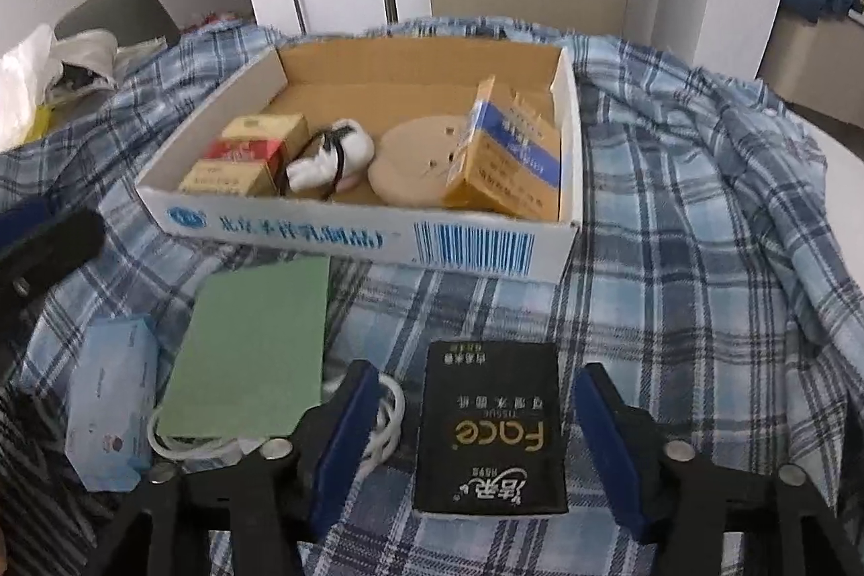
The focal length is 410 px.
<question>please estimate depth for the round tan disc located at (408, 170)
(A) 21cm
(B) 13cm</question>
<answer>(A) 21cm</answer>
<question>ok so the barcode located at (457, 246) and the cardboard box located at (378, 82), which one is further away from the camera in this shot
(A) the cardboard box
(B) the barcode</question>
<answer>(A) the cardboard box</answer>
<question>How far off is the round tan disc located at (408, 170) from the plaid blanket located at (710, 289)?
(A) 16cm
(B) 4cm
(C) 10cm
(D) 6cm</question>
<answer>(A) 16cm</answer>
